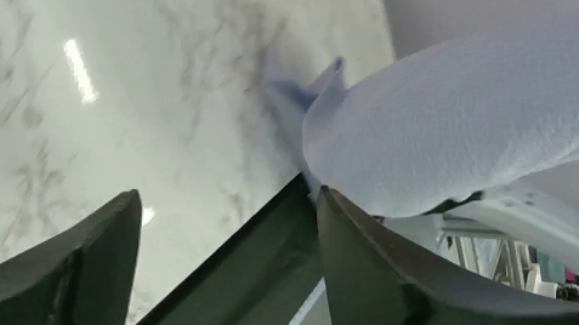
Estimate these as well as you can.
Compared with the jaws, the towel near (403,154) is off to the right.
